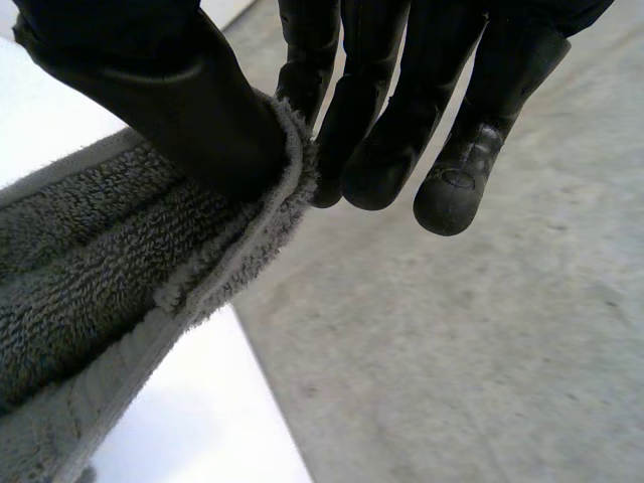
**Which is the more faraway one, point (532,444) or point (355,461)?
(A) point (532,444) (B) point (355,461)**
(B) point (355,461)

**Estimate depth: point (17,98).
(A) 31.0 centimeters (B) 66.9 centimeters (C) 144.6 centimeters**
(B) 66.9 centimeters

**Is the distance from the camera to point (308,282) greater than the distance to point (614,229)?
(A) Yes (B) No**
(A) Yes

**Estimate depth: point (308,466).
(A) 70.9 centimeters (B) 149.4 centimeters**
(A) 70.9 centimeters

